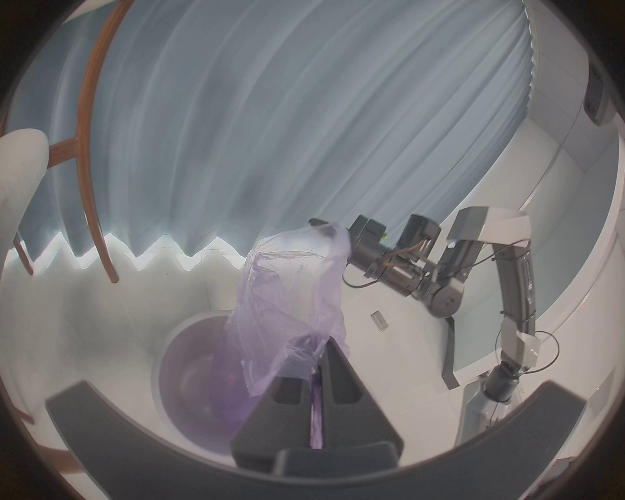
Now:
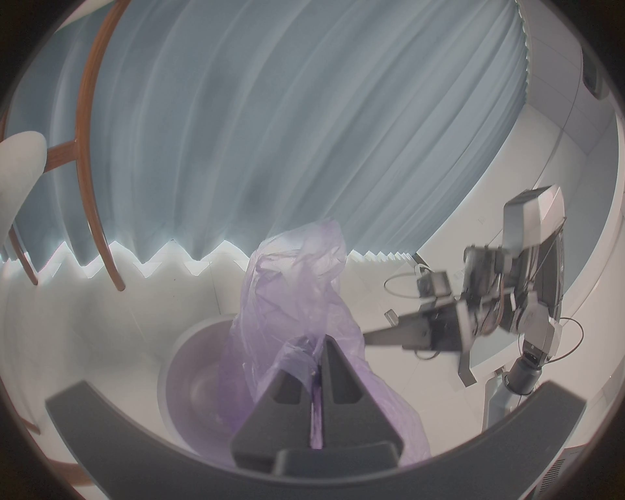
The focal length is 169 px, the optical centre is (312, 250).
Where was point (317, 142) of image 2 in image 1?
[312, 146]
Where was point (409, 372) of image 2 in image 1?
[392, 373]
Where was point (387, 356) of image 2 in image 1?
[371, 356]
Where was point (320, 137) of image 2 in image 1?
[315, 141]
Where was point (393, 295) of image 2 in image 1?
[381, 297]
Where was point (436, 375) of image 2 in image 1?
[420, 377]
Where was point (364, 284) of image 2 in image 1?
[353, 285]
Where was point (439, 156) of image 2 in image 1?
[434, 164]
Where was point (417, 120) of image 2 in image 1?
[413, 129]
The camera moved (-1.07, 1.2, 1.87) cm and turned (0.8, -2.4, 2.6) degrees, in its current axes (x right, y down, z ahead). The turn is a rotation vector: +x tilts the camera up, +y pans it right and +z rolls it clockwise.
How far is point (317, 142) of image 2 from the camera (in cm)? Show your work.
Match in image 1: (312, 146)
Lens distortion: too large to triangulate
Depth by eye ≈ 44.7 cm
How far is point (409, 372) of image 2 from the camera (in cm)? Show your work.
Match in image 1: (392, 373)
Lens distortion: too large to triangulate
Depth by eye ≈ 63.9 cm
